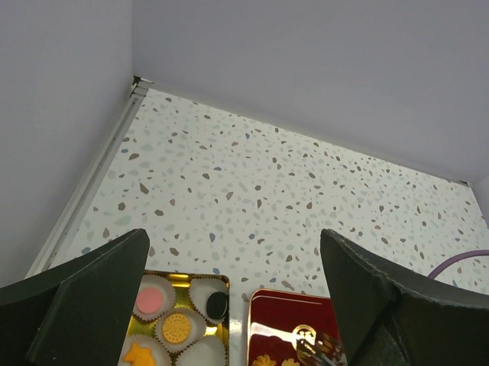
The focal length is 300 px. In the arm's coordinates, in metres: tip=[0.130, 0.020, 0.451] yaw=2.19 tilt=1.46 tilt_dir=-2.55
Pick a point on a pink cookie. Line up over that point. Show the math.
Pink cookie: pixel (150, 296)
Going straight down, the gripper lands at: (169, 344)
Gap right in the image ≈ -0.043 m
Gap up in the image ≈ 0.074 m
Image right, in the arm's axes = (cos(yaw), sin(yaw)) = (cos(2.19), sin(2.19)) = (-0.580, 0.814)
Image up, in the arm's axes = (-sin(yaw), cos(yaw)) = (-0.814, -0.580)
Move = gap right * image right + gap up * image up = -0.043 * (-0.580, 0.814) + 0.074 * (-0.814, -0.580) = (-0.035, -0.078) m
Target = tip + move = (0.130, 0.020) + (-0.035, -0.078) = (0.095, -0.058) m
Length of the move = sqrt((-0.035)^2 + (-0.078)^2) = 0.085 m
Lined up before moving (within 0.02 m)? 0.085 >= 0.02, so no
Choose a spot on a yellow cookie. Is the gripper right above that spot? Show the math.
Yellow cookie: pixel (176, 328)
Going straight down, the gripper lands at: (169, 344)
Gap right in the image ≈ 0.008 m
Gap up in the image ≈ 0.025 m
Image right, in the arm's axes = (cos(yaw), sin(yaw)) = (cos(2.19), sin(2.19)) = (-0.580, 0.814)
Image up, in the arm's axes = (-sin(yaw), cos(yaw)) = (-0.814, -0.580)
Move = gap right * image right + gap up * image up = 0.008 * (-0.580, 0.814) + 0.025 * (-0.814, -0.580) = (-0.025, -0.008) m
Target = tip + move = (0.130, 0.020) + (-0.025, -0.008) = (0.105, 0.012) m
Length of the move = sqrt((-0.025)^2 + (-0.008)^2) = 0.026 m
Lined up (within 0.02 m)? 0.026 >= 0.02, so no
